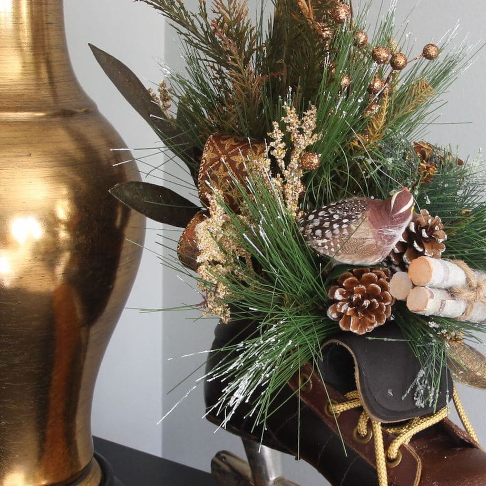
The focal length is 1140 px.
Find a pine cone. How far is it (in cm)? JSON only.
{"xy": [361, 299], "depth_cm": 83.9}
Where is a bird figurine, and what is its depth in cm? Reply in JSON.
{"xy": [358, 228], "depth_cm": 82.9}
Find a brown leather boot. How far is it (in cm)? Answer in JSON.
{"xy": [410, 434], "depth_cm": 88.9}
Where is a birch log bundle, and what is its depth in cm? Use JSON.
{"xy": [437, 290], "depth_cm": 83.2}
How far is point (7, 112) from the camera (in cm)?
90.8
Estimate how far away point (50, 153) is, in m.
0.904
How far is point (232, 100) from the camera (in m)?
0.948
